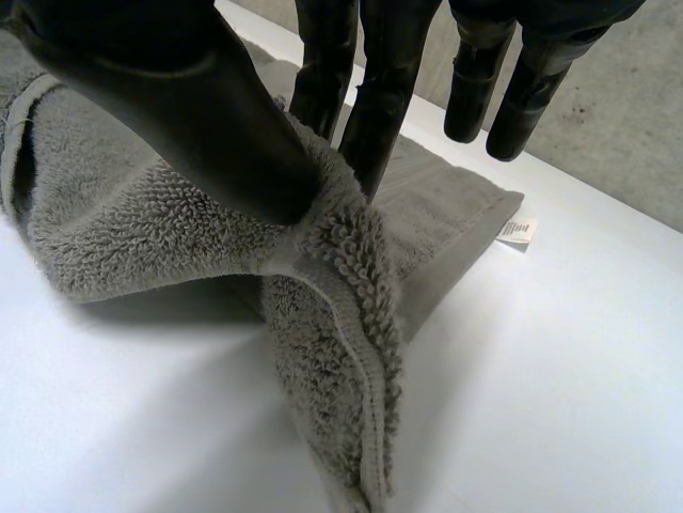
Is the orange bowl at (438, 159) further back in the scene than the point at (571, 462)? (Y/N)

I don't see an orange bowl.

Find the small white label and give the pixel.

(518, 230)

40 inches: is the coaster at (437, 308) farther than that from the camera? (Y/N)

I can't answer that: there isn't a coaster in the photo.

